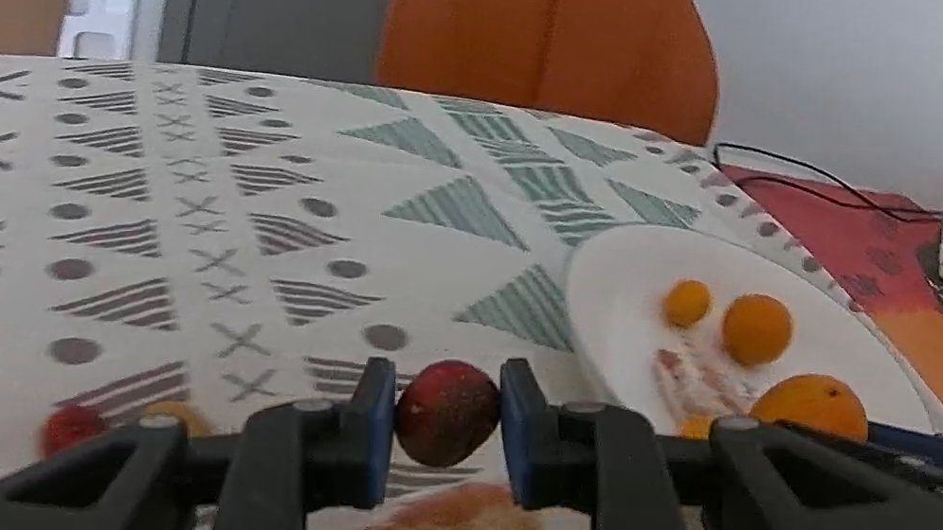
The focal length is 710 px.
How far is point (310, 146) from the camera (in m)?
0.406
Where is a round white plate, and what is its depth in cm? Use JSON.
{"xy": [619, 275], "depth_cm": 33.9}
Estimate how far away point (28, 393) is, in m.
0.197
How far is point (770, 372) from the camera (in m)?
0.338
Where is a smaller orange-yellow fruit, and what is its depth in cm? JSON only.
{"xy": [755, 326], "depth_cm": 32.6}
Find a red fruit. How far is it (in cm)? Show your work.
Position in the image: (450, 407)
Edges: (407, 452), (486, 373)
Span in the image = sqrt((486 - 407)**2 + (452 - 373)**2) = 112 px
Actual span ~ 2.2 cm
Distance = focal length * actual span / span in the image = 710 * 2.2 / 112 = 13.9 cm
